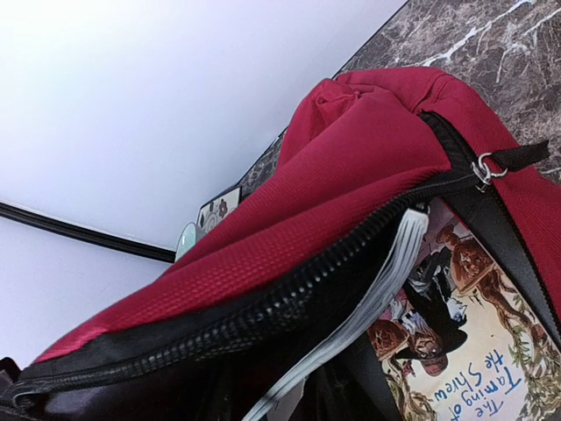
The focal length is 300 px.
Camera-to-pixel [53, 227] range? (Unit: millimeters) Tell me briefly.
Answer: 700 mm, roughly.
What's the range from the camera to pixel [131, 39]? (Unit: millimeters) Tell me briefly.
Answer: Close to 390 mm.
Is pixel [146, 111] less than 670 mm out from the lens?
Answer: Yes
Compare the depth of pixel [516, 73] and pixel [95, 24]; which is closer to the camera? Tell me briefly.
Answer: Pixel [516, 73] is in front.
In this picture, how far from the camera is pixel [395, 28]? (Unit: millimeters) Tell me briefly.
Answer: Maybe 358 mm.
